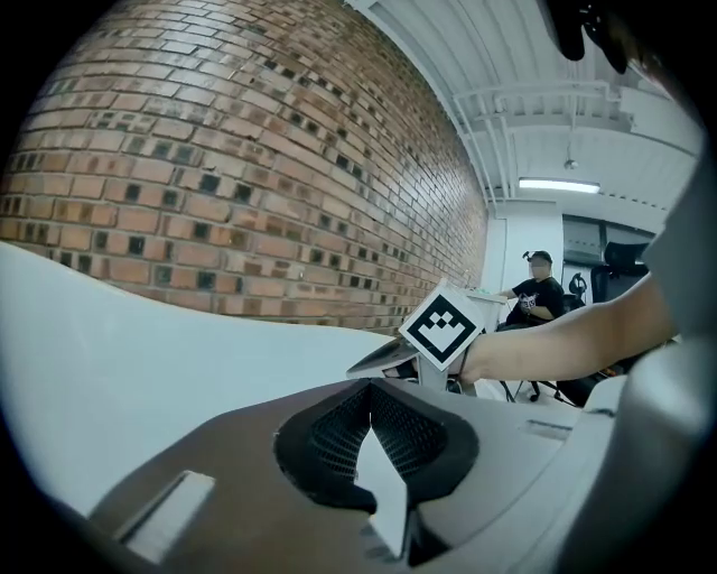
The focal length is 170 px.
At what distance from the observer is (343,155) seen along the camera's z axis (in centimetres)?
52.6

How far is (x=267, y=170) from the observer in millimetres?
382

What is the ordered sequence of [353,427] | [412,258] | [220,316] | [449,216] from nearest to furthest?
[353,427], [220,316], [412,258], [449,216]

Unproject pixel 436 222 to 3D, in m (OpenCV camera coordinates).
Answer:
(0.524, -0.435, 1.080)

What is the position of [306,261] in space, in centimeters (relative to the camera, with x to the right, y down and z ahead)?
(-17.1, -7.4, 51.7)

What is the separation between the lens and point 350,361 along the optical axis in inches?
21.95

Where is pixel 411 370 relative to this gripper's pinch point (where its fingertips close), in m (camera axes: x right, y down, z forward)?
(0.053, 0.049, 0.075)

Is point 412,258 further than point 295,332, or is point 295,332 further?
point 412,258

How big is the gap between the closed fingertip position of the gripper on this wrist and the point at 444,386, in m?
0.113

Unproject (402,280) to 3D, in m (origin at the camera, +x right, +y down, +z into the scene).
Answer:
(0.226, -0.023, 0.898)

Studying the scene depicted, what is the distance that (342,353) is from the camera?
1.785 ft

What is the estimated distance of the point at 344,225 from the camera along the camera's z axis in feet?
1.932

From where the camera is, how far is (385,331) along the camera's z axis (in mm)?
866

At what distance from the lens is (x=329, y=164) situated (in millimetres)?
501

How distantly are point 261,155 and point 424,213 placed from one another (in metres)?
0.887

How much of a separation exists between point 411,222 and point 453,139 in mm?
1249

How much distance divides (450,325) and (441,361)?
37 millimetres

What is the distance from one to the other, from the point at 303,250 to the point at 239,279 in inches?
7.99

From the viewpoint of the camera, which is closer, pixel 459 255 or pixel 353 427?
pixel 353 427

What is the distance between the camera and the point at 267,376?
1.292ft

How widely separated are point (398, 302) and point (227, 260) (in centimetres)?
77.6

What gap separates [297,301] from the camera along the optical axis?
20.32 inches

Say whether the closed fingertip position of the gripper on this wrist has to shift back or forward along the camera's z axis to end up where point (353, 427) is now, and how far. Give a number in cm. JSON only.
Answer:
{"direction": "back", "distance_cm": 2.8}

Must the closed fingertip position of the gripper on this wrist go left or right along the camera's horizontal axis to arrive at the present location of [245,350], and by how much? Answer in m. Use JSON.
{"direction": "left", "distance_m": 0.297}

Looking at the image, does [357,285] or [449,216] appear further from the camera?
[449,216]

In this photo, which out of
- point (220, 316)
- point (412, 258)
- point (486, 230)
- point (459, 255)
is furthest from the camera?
point (486, 230)

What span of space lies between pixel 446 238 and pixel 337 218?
1034 mm
